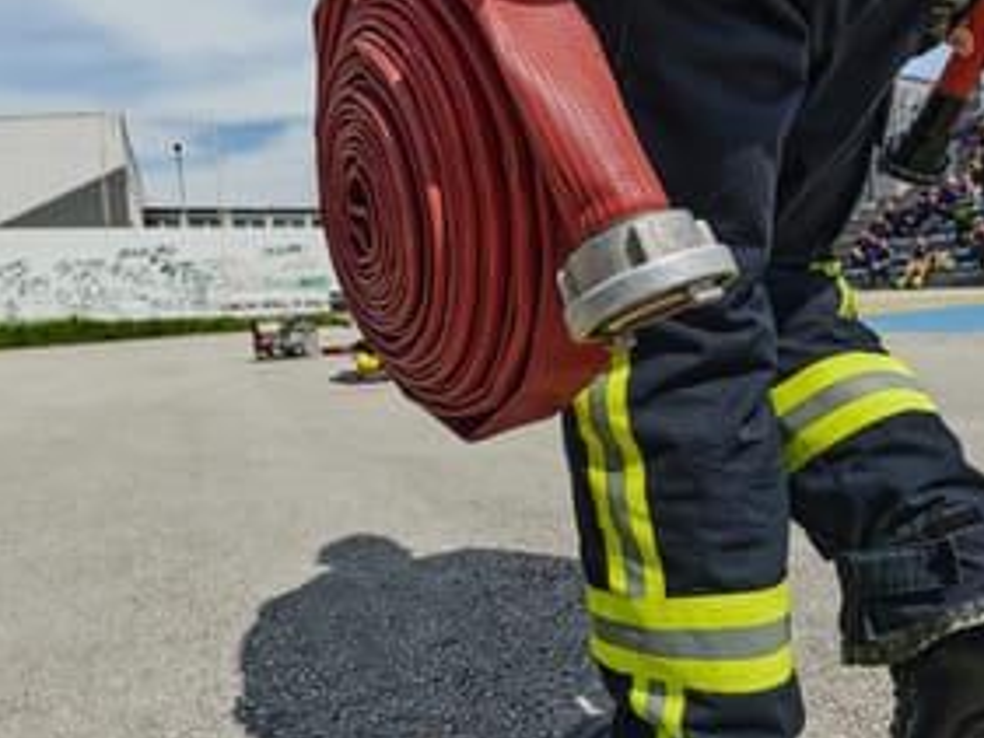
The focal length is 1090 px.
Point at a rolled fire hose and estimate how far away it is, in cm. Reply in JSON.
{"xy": [484, 169], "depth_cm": 86.1}
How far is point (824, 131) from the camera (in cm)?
111.8
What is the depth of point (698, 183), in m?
0.940
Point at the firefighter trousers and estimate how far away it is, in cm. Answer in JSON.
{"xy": [765, 393], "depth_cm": 98.6}
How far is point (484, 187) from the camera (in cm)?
86.4
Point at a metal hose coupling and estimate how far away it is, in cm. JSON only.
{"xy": [642, 274], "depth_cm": 72.5}
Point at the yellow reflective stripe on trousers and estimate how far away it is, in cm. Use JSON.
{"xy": [635, 585], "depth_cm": 96.6}
